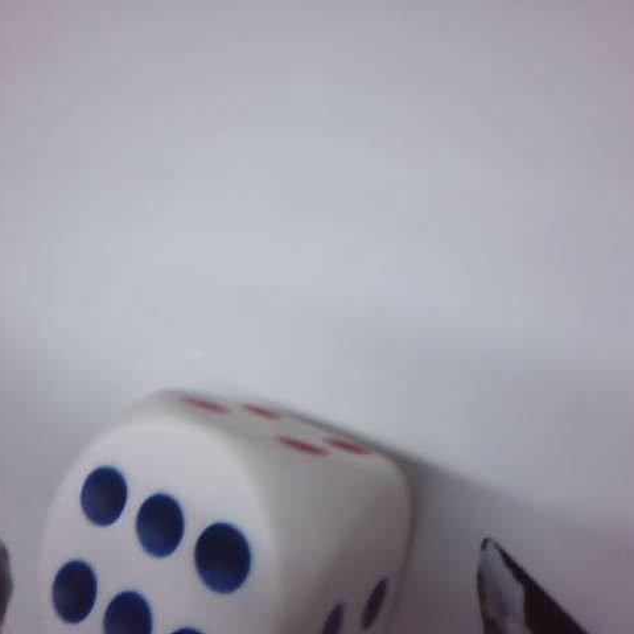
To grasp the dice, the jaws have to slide left.
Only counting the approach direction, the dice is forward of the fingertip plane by 1.5 inches.
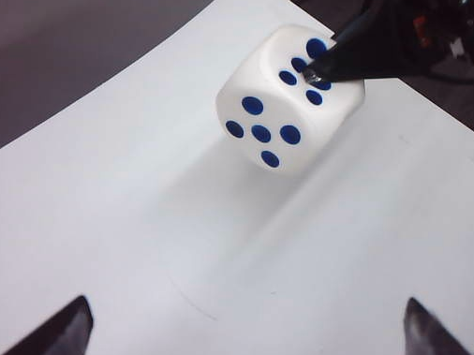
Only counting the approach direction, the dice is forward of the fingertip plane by 7.1 inches.
